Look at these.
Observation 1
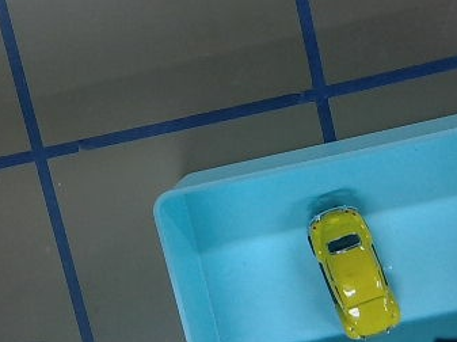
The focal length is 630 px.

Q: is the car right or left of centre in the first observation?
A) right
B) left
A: A) right
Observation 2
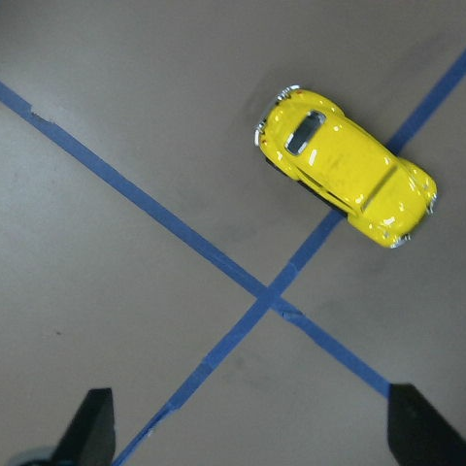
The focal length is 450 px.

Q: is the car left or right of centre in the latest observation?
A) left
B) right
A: B) right
